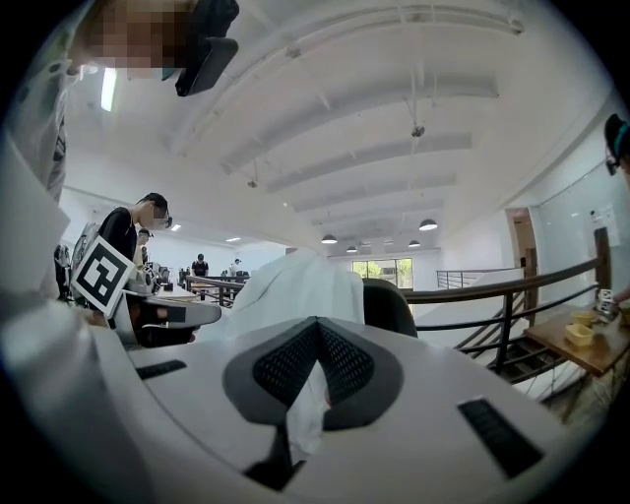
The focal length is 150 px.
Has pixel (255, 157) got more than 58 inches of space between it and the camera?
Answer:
yes
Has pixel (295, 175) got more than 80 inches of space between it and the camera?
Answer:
yes
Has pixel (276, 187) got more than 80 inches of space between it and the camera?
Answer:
yes
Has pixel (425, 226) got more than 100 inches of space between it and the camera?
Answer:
yes
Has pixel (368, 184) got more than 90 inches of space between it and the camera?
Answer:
yes
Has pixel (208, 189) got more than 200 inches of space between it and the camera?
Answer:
no
